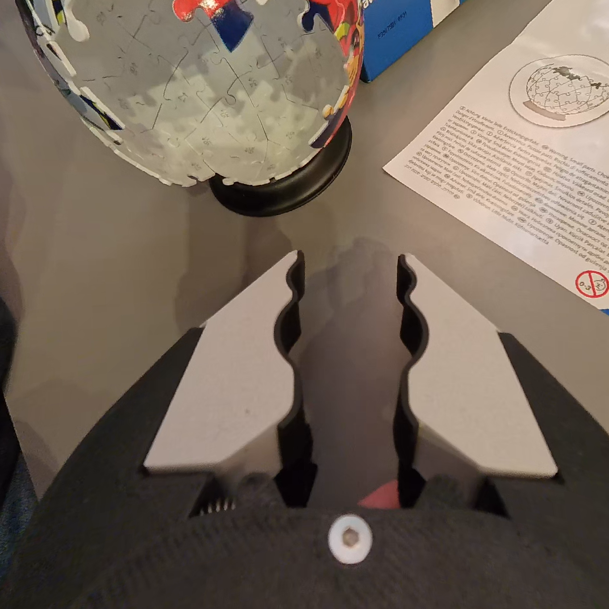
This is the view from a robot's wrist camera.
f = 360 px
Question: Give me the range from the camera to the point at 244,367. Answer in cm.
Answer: 8.5 centimeters

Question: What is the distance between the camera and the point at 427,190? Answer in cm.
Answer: 17.2 centimeters

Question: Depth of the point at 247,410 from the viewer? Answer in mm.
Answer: 75 millimeters

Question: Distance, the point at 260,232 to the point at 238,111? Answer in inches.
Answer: 3.1 inches

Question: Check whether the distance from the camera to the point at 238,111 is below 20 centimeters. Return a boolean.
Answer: true

